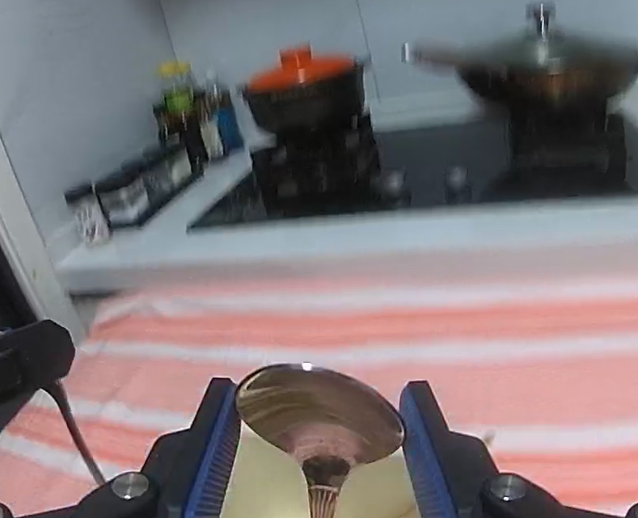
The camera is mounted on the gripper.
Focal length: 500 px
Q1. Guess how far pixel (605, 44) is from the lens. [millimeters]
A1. ~609 millimeters

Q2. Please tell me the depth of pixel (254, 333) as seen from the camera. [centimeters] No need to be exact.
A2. ~58 centimeters

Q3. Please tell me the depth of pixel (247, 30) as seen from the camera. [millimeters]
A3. ~1072 millimeters

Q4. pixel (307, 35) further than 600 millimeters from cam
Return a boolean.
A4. True

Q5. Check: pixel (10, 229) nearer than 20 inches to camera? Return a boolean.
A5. False

